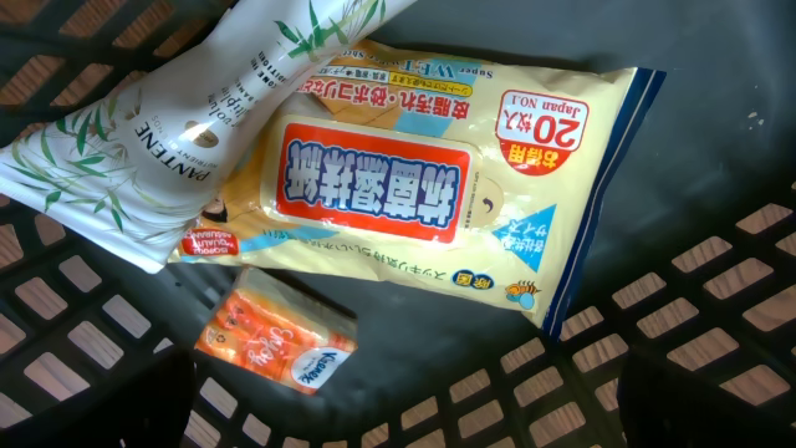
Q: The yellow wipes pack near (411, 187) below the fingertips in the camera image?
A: No.
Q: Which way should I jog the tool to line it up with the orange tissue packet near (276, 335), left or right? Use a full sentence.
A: Measured against the claw, the orange tissue packet near (276, 335) lies left.
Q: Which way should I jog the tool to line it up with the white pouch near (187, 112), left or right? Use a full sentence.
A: Measured against the claw, the white pouch near (187, 112) lies left.
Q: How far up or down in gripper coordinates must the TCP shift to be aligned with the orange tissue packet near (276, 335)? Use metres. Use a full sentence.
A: The up/down offset of the orange tissue packet near (276, 335) from the tool axis, in the gripper frame, is 0.074 m down.
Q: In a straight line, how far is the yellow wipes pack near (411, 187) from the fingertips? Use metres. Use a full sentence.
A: From the end effector fingertips to the yellow wipes pack near (411, 187) it is 0.096 m.
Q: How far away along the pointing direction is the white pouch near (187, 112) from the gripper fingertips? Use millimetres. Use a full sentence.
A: The forward offset of the white pouch near (187, 112) from the gripper's fingertips along the gripper's pointing direction is 70 mm.
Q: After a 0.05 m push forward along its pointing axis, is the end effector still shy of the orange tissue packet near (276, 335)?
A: Yes.
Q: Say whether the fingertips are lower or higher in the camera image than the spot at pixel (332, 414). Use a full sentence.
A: The fingertips are higher in the camera image.
